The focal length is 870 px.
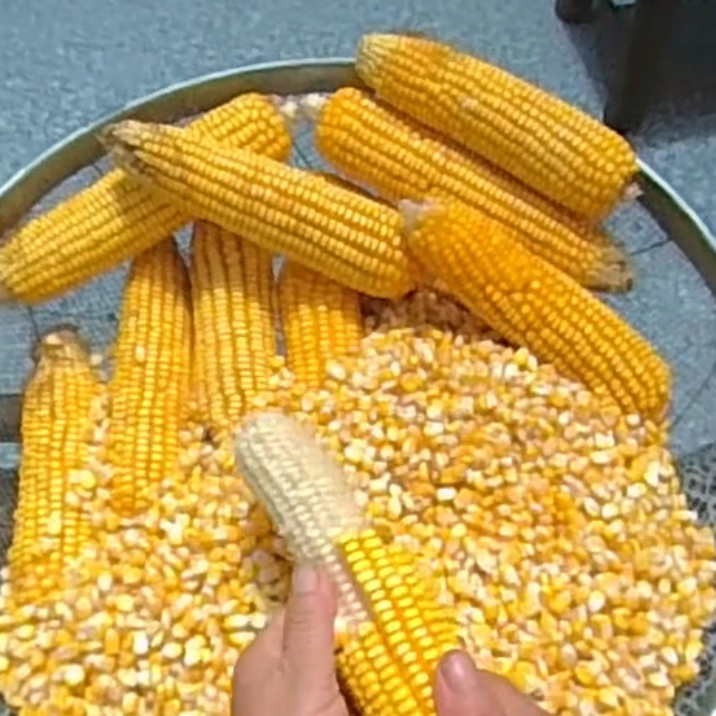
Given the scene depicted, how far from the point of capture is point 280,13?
3.999ft

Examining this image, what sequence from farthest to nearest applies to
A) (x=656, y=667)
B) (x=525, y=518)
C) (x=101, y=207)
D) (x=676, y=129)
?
1. (x=676, y=129)
2. (x=101, y=207)
3. (x=525, y=518)
4. (x=656, y=667)

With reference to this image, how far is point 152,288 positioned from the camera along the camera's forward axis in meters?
0.581

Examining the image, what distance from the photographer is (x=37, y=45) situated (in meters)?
1.200

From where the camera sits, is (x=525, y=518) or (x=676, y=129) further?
(x=676, y=129)

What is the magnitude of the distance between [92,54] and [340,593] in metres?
1.032

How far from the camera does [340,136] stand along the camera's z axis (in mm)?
578

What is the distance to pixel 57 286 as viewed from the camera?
55.9cm

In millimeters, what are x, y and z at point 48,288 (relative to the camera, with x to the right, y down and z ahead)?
(-198, -44, 557)

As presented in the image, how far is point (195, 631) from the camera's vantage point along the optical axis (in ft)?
1.506

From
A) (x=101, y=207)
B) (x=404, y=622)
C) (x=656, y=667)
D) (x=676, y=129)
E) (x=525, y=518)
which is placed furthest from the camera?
(x=676, y=129)

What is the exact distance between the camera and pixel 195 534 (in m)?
0.479

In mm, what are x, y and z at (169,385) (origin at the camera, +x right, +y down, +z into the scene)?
(-120, 18, 551)

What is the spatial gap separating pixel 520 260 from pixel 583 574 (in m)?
0.184

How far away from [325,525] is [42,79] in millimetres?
994

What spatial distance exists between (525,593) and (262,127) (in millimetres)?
334

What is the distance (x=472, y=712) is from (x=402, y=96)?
386mm

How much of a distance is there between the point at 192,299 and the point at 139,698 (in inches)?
9.99

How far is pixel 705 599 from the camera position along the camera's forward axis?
465 mm

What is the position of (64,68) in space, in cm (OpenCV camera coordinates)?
(-39.6, -38.9, 117.5)

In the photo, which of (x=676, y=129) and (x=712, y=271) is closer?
(x=712, y=271)

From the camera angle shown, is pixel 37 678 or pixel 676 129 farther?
pixel 676 129

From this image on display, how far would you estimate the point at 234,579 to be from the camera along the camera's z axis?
0.471 metres
